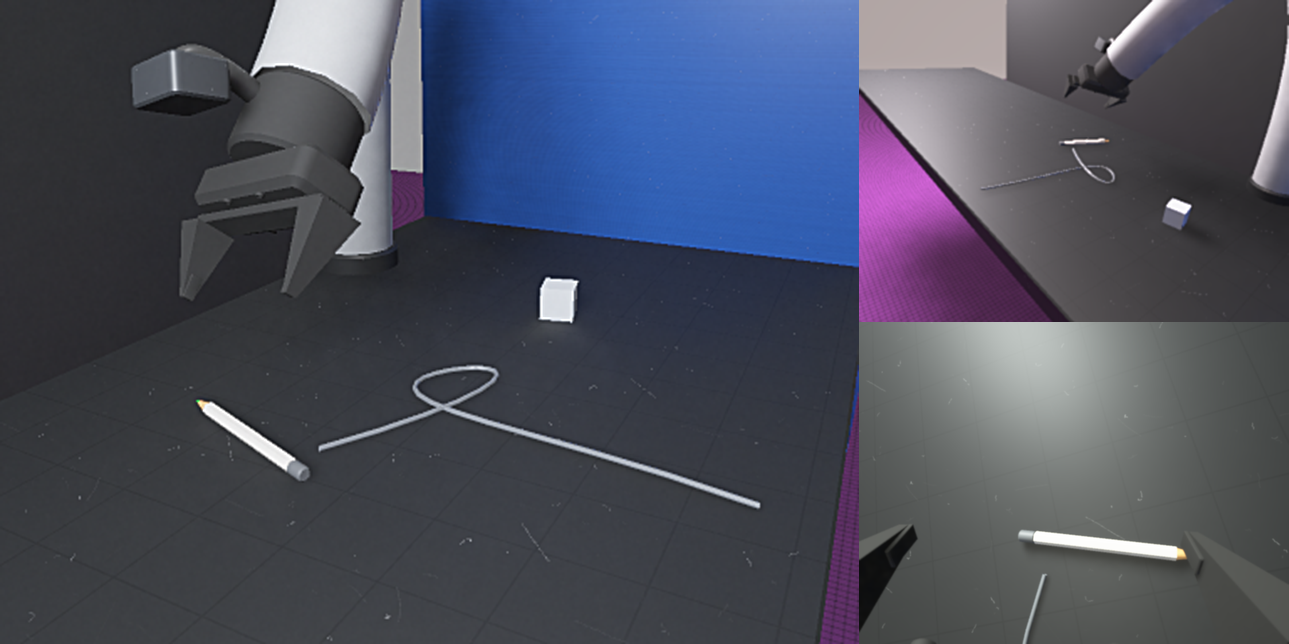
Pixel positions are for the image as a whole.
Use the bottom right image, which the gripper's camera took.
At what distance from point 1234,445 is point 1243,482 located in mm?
27

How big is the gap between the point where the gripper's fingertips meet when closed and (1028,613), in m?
0.12

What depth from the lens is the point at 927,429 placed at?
0.25 m

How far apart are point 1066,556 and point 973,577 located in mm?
78

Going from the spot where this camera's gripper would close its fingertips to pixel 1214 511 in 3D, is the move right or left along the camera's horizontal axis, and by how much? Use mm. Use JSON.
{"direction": "right", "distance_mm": 105}

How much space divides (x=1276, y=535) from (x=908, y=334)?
38.2cm

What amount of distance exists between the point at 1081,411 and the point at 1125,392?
3.8cm

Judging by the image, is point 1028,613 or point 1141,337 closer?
point 1028,613

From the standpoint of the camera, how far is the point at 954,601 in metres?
0.21

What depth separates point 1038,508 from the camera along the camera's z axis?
0.21 m

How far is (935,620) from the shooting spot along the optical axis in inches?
8.33

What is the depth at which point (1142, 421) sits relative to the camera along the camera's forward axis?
206 millimetres

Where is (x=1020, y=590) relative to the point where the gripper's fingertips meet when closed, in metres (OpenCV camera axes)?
(-0.031, 0.061, 0.097)

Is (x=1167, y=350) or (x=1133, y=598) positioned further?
(x=1167, y=350)

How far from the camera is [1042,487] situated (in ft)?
0.70

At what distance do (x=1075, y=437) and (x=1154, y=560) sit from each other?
0.11m

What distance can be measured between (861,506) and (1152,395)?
28.1cm

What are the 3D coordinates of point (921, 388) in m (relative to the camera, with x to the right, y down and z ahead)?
(-0.153, -0.094, 0.267)

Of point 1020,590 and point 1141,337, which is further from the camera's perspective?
point 1141,337

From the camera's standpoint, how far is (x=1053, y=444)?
8.67 inches

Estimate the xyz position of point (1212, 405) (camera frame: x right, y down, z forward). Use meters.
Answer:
(0.101, -0.057, 0.197)

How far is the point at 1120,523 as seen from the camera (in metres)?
0.19

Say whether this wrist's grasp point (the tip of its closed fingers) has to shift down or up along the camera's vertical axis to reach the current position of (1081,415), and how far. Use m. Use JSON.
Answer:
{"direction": "up", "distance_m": 0.075}

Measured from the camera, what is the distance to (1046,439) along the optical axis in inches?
8.76

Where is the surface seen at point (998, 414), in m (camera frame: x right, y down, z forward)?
(-0.068, -0.062, 0.239)
